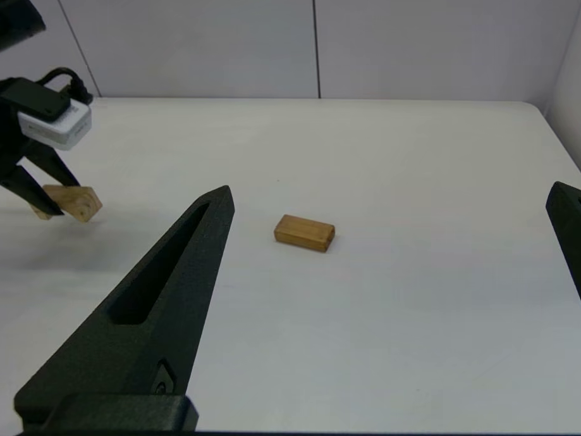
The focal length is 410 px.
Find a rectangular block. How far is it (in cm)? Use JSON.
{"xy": [306, 233], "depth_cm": 40.5}
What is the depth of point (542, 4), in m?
0.572
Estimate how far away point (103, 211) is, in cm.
45.4
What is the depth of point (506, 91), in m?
0.658
